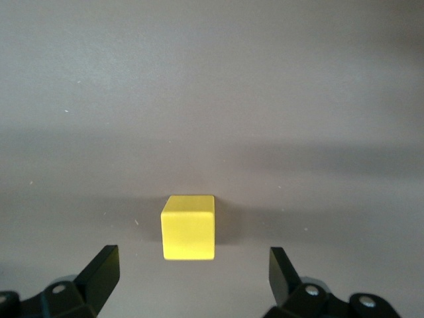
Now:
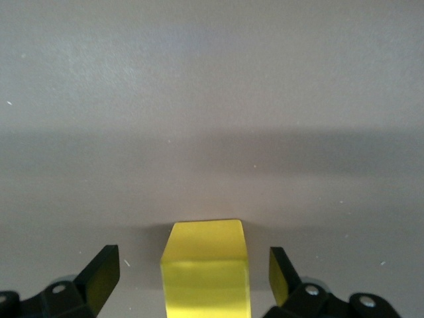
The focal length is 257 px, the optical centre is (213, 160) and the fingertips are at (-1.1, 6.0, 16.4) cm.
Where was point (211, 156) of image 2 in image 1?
[198, 153]
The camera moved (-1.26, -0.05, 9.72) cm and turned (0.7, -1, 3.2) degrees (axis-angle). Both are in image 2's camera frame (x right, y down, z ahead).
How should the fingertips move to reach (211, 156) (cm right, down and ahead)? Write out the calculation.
In image 1: (198, 153)
Lens distortion: small
Corrected for the turn = (198, 153) rotated by (-0.7, 1, -3.2) degrees = (202, 157)
Disparity in x = 202 - 211 = -9 px, too small to triangulate
Depth: about 17.9 cm
Right of the camera = (x - centre x) * depth / focal length = (211 - 213) * 17.9 / 257 = -0.1 cm
Down from the camera = (y - centre y) * depth / focal length = (156 - 160) * 17.9 / 257 = -0.3 cm
Offset = (right, down, depth) - fingertips = (-0.1, -0.3, 17.9) - (-1.1, 6.0, 16.4) = (1.0, -6.3, 1.5) cm
Between the fingers? no
